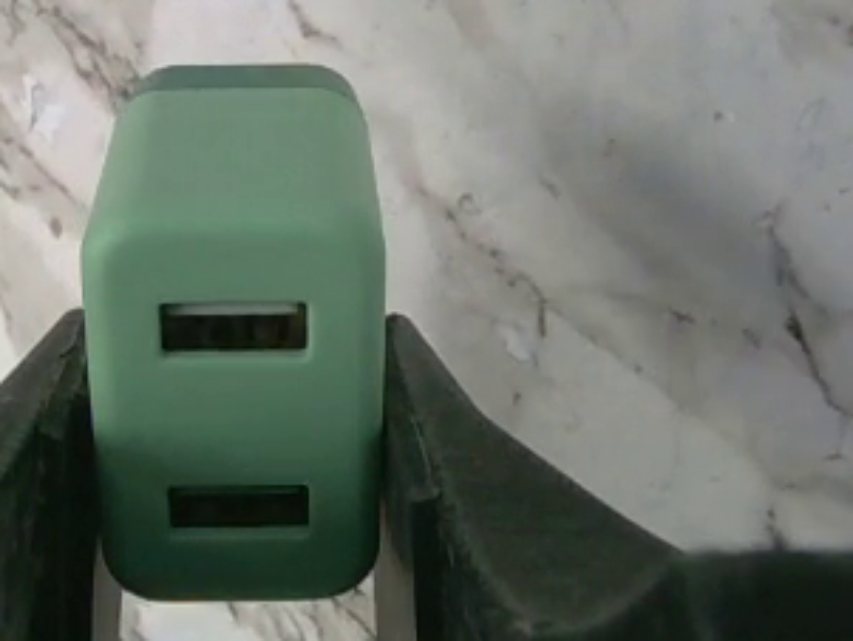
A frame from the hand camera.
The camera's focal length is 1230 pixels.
The green plug at (230, 228) measures 2.6 centimeters across.
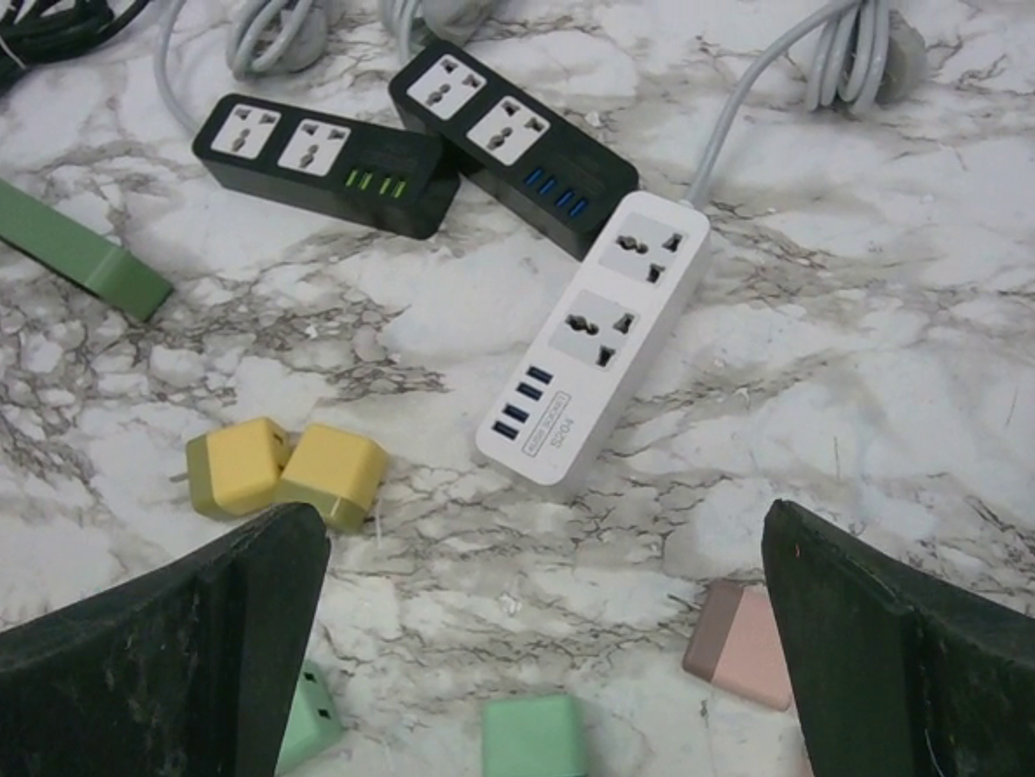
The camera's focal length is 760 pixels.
The black power strip at (522, 152) measures 5.5 centimeters across.
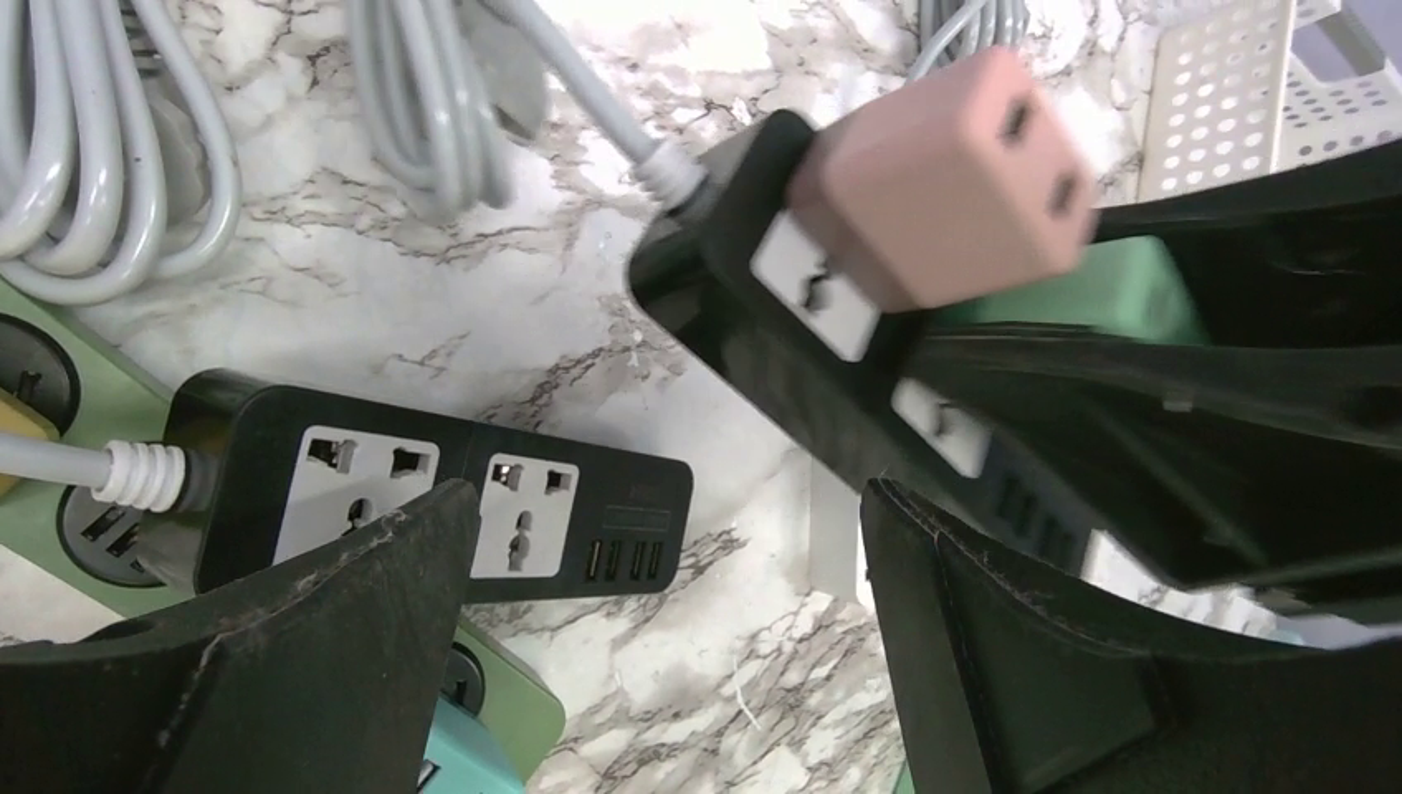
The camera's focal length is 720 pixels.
The pink plug measures 5.0 centimeters across.
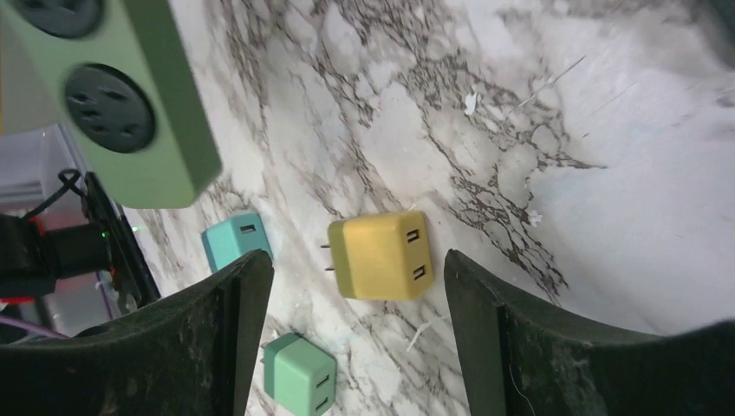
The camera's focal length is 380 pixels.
The yellow plug at (379, 243) measures 4.8 centimeters across.
